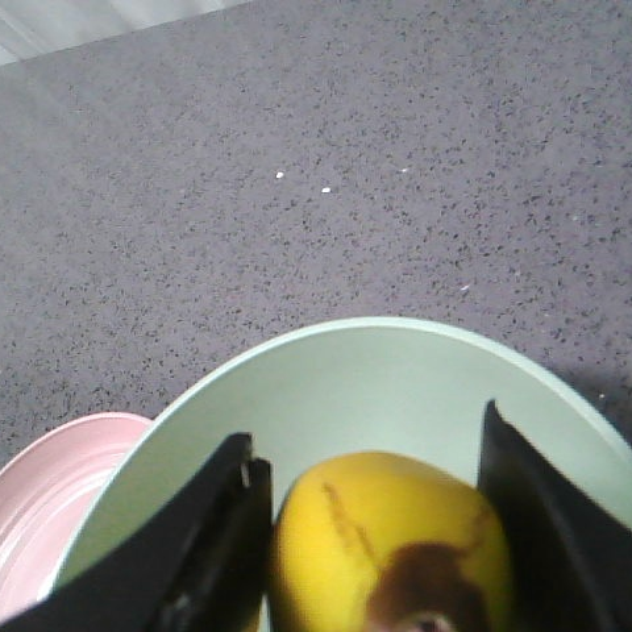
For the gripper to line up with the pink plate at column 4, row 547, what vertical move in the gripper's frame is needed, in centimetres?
Nudge it 18.3 cm down.
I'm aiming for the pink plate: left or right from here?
I'd say left.
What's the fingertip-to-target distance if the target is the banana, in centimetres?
4.0 cm from the fingertips.
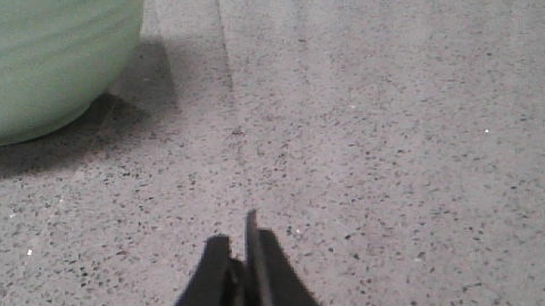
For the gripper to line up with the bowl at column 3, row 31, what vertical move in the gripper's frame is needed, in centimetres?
Nudge it 2.1 cm up.
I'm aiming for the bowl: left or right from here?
I'd say left.
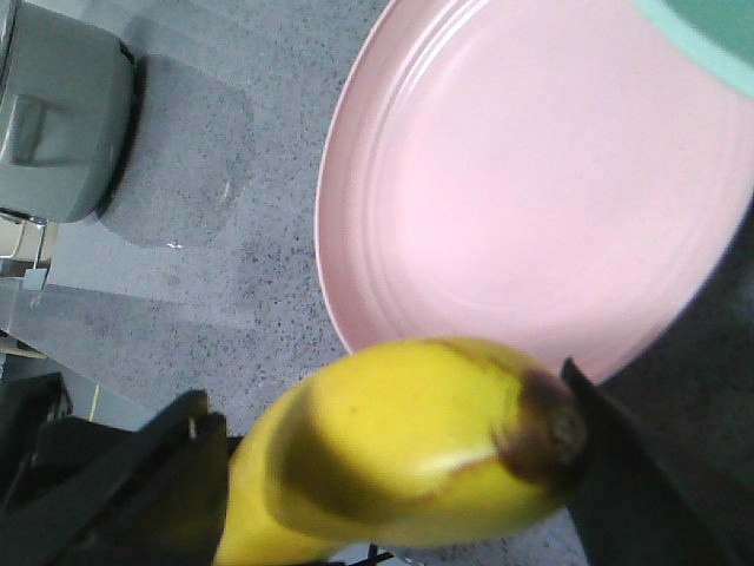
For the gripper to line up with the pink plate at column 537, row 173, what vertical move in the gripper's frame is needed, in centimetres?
Nudge it 2.8 cm up.
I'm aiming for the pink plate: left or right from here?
I'd say right.
